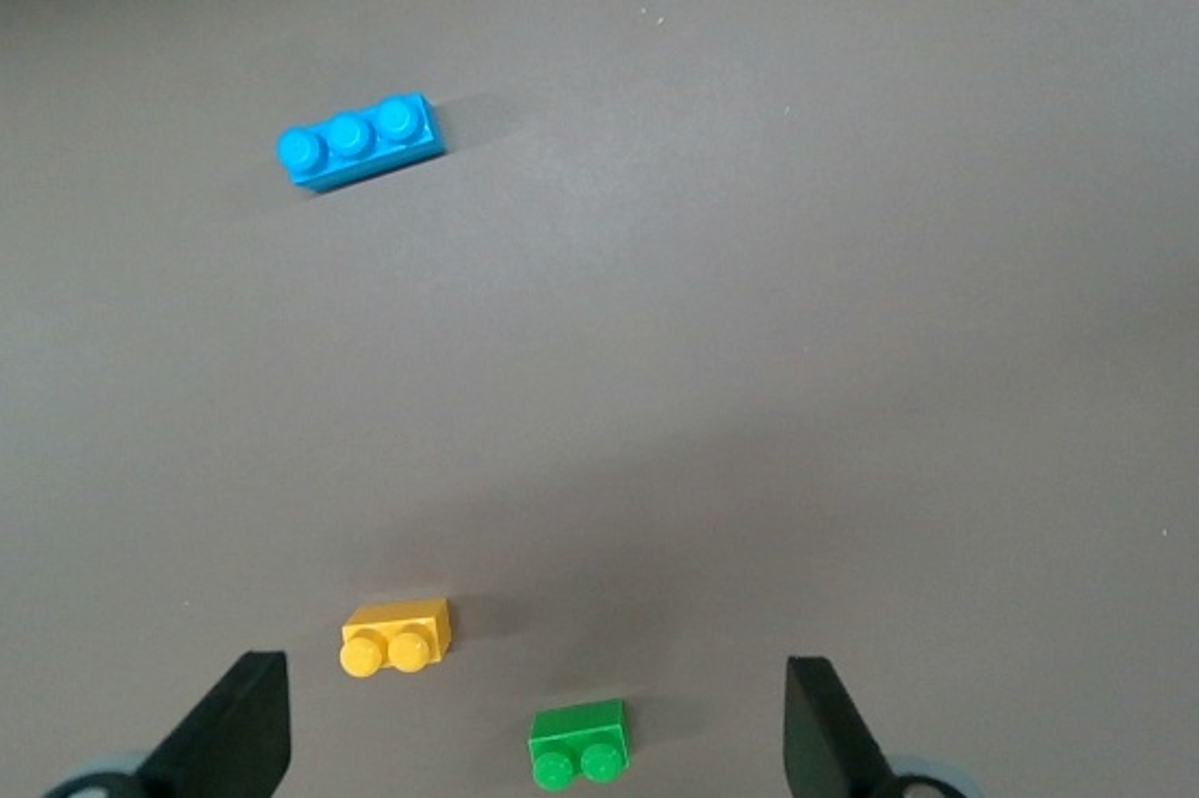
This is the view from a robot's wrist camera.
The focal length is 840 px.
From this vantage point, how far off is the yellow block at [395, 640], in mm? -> Somewhere near 530 mm.
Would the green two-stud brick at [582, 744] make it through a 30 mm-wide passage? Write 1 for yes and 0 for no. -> 0
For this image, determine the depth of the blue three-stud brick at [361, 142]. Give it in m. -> Close to 0.518 m.
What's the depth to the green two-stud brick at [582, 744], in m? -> Maybe 0.546 m.
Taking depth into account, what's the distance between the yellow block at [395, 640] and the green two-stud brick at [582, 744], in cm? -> ~14.0 cm
